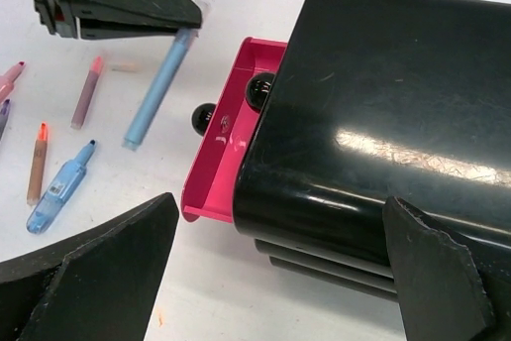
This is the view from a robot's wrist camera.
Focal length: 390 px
| nearest fingertip candidate the light-blue translucent marker at x=71, y=173 vs the grey-blue pen at x=163, y=77 | The grey-blue pen. |
| fingertips → the orange highlighter | 0.409 meters. |
